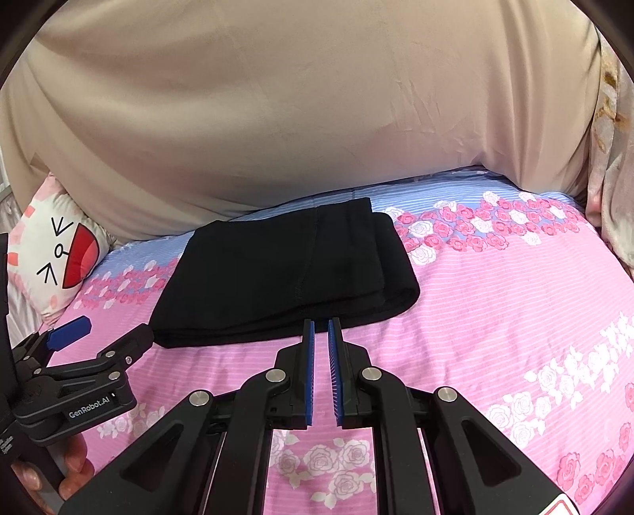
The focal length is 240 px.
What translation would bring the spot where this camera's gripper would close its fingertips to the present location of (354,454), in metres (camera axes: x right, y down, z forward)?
(0.026, 0.103, 0.013)

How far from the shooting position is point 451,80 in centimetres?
22.3

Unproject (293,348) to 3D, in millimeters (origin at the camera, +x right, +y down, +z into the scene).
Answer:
(-11, 35, 100)

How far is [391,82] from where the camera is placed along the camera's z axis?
0.232 m

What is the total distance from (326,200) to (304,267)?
0.215 metres

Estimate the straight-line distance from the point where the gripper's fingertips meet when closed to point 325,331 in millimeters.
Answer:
110

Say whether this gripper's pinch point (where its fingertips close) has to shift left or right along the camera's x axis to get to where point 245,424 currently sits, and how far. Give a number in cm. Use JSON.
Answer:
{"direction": "left", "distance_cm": 2.2}

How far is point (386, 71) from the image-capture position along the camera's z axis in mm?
221

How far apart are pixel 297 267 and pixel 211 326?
109 mm

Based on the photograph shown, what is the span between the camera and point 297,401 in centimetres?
7.3

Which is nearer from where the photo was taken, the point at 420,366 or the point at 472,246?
the point at 420,366

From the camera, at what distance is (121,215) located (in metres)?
0.439

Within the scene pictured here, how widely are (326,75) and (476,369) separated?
1.136ft

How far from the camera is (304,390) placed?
0.077 m

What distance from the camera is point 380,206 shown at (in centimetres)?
38.8

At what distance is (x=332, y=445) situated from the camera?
0.151 metres

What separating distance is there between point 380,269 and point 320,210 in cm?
14.1

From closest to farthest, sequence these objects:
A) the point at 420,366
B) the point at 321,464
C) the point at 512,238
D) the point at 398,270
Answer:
the point at 321,464 < the point at 420,366 < the point at 398,270 < the point at 512,238

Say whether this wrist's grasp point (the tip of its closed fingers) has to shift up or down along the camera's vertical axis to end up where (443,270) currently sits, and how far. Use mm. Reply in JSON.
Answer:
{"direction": "up", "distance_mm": 32}

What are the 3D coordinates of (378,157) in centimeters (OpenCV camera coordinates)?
(9.0, -16.3, 33.2)

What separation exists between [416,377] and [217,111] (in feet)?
1.221

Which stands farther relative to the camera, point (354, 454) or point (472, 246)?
point (472, 246)

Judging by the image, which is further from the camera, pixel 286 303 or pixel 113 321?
pixel 113 321

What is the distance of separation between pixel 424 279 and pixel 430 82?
0.260 metres

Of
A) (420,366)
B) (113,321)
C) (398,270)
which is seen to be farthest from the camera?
(113,321)

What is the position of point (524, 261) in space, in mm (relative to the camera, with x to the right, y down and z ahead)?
(269, -7, 237)

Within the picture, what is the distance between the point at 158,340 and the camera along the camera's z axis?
0.812 ft
